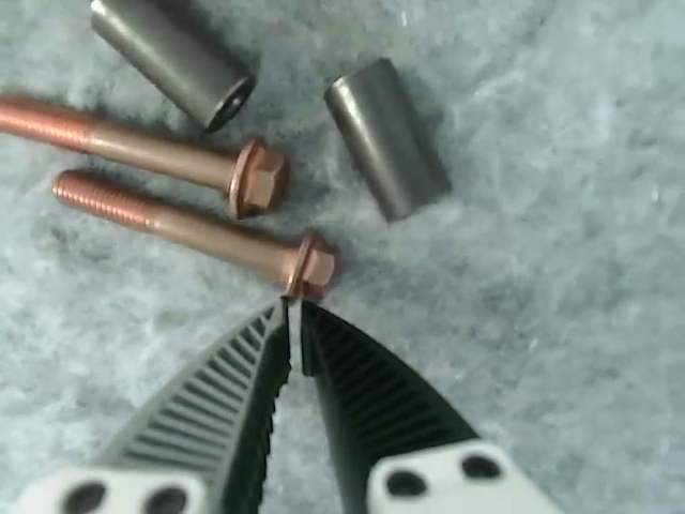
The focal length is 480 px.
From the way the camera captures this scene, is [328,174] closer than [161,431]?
No

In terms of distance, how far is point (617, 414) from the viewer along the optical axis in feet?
0.438

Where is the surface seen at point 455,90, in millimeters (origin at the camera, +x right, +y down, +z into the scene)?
(29, -43, 123)

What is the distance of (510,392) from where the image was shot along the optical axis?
13.4cm

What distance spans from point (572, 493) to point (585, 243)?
7.4cm

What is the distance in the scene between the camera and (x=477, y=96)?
12.3cm

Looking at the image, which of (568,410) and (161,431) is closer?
(161,431)

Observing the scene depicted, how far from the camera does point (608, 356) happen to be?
0.129 meters

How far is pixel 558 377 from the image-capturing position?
0.132 meters

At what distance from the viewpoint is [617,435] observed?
0.135 meters

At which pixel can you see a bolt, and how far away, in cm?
(194, 227), 13.3 cm

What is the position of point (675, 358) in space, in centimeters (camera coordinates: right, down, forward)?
(8.8, 2.6, 12.8)

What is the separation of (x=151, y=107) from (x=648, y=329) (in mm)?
147

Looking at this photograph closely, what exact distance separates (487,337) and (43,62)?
145 millimetres

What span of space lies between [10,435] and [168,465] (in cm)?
11.2

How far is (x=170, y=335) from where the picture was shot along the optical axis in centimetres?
14.5

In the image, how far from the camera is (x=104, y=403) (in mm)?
152
